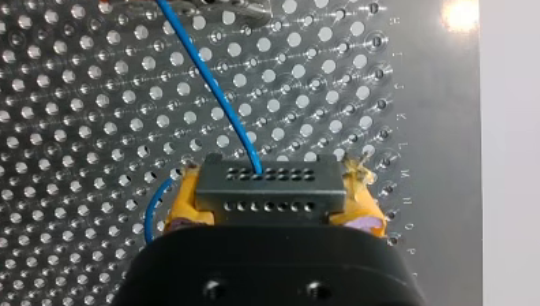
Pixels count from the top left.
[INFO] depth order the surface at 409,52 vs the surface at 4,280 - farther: the surface at 4,280
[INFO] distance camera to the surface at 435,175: 28.4cm
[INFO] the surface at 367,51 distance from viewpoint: 26.5cm
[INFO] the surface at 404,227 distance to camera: 29.7cm
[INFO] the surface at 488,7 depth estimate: 25.7cm
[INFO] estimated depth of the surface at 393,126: 27.7cm
